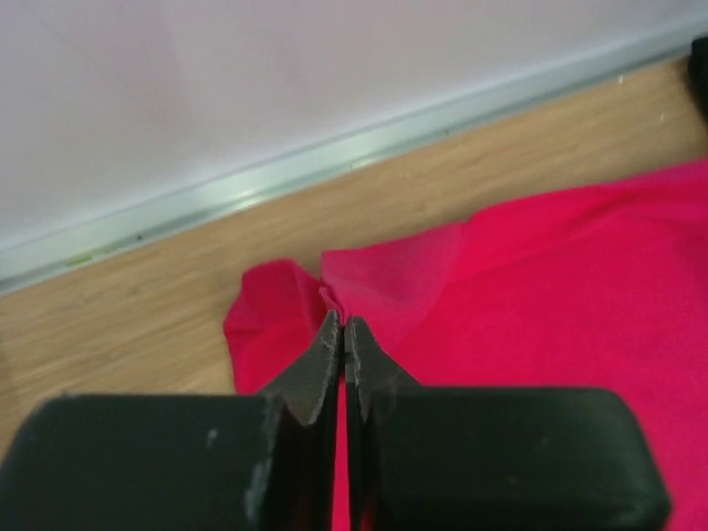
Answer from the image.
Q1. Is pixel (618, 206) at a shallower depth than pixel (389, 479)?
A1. No.

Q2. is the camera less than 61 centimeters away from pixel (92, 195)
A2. Yes.

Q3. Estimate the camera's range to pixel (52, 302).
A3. About 30 centimeters.

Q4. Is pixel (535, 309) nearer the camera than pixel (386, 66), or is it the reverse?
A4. Pixel (386, 66).

